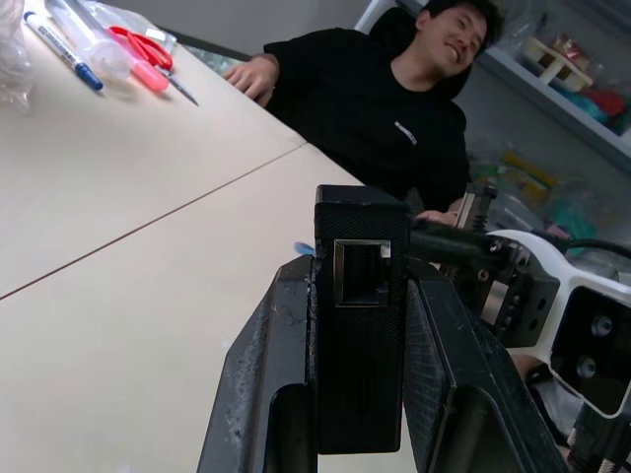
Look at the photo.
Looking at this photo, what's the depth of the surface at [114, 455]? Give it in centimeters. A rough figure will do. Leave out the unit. 17
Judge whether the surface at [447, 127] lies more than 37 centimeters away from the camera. Yes.
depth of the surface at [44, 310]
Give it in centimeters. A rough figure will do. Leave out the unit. 20
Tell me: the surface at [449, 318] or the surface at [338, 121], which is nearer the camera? surface at [449, 318]
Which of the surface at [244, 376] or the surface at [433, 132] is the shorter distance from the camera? surface at [244, 376]
